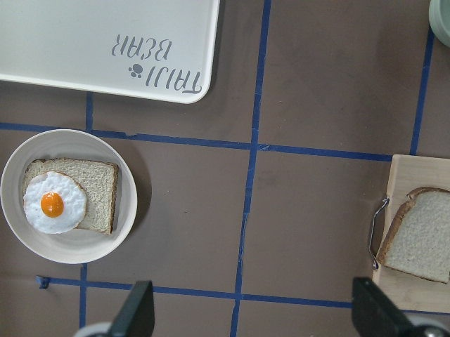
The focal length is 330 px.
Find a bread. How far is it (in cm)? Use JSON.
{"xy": [415, 248], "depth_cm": 47.8}
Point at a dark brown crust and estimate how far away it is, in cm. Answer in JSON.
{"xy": [415, 193], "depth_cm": 47.2}
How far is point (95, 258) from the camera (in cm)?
48.3
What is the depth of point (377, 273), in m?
0.500
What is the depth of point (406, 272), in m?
0.482
